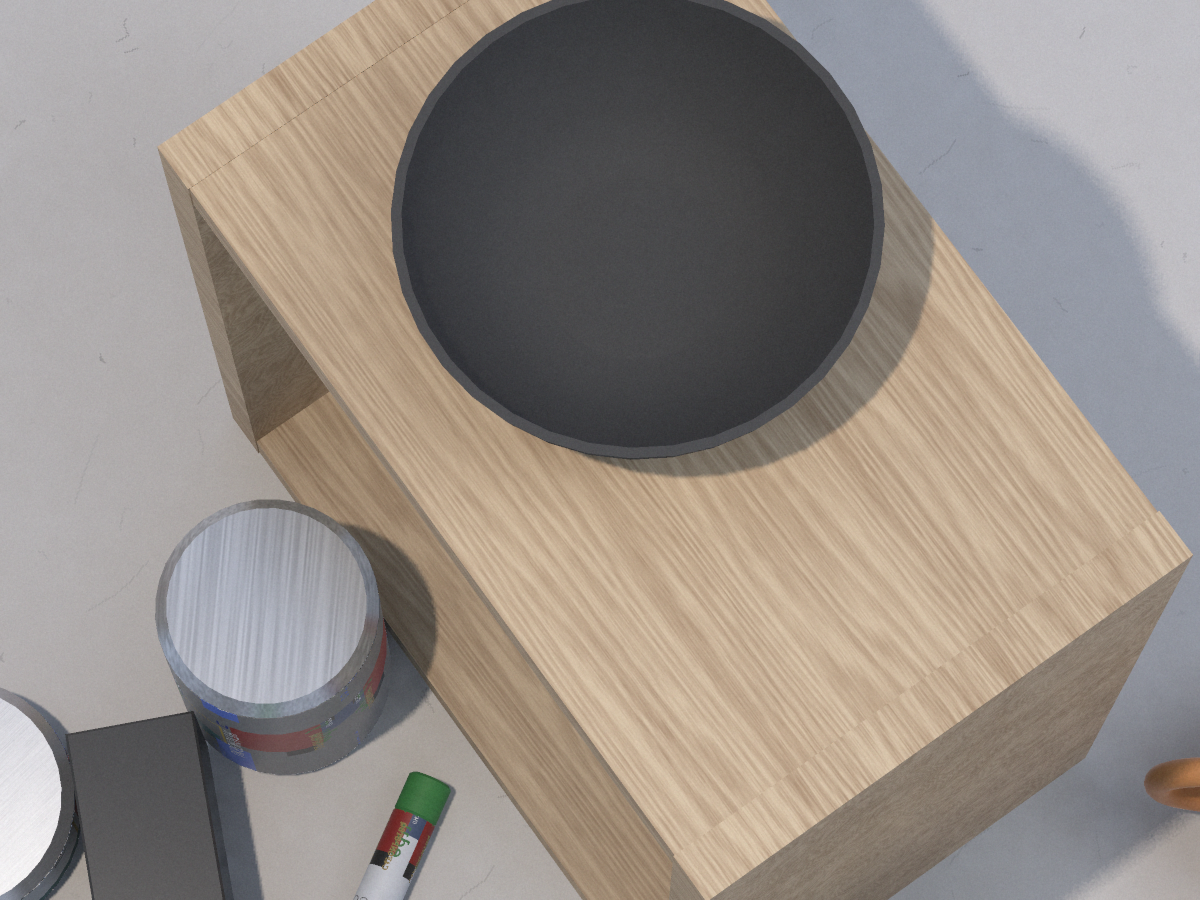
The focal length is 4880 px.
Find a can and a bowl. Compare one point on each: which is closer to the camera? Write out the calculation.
Can: at (275, 635), depth ≈ 160.2 cm
Bowl: at (637, 224), depth ≈ 142.1 cm
Comparison: 142.1 < 160.2
Answer: bowl
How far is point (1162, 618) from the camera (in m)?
1.717
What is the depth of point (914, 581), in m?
1.399
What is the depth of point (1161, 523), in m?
1.403
